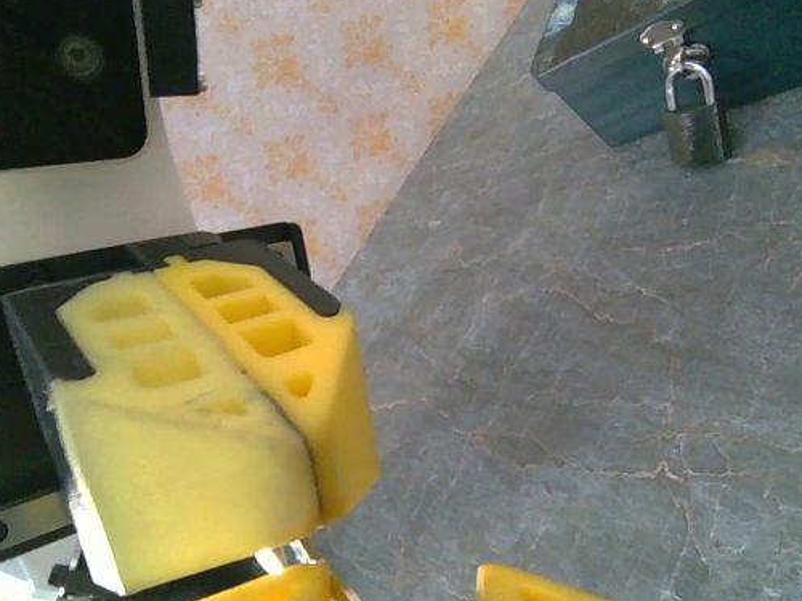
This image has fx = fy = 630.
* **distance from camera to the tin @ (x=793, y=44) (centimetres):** 28.7
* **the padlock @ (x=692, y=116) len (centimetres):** 5.2
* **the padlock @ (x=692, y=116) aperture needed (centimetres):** 2.7
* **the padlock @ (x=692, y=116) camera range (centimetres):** 31.7
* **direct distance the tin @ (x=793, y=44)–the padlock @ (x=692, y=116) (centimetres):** 5.0
